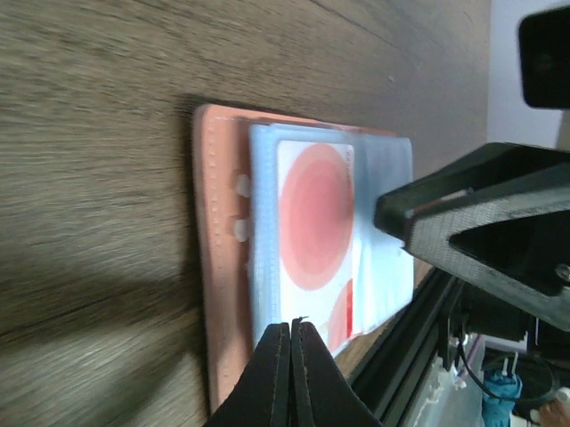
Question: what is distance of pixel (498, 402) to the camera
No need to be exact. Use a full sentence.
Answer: Pixel (498, 402) lies at roughly 73 centimetres from the camera.

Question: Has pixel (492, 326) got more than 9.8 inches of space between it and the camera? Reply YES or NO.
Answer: YES

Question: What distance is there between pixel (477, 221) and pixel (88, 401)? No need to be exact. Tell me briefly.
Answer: Straight-line distance, pixel (477, 221) to pixel (88, 401): 13 centimetres.

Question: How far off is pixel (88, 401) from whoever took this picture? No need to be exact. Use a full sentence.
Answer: From the lens, pixel (88, 401) is about 7 centimetres away.

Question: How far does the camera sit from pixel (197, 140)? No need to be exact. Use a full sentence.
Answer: The camera sees pixel (197, 140) at a depth of 9 centimetres.

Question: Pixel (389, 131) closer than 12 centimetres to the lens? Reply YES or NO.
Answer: NO

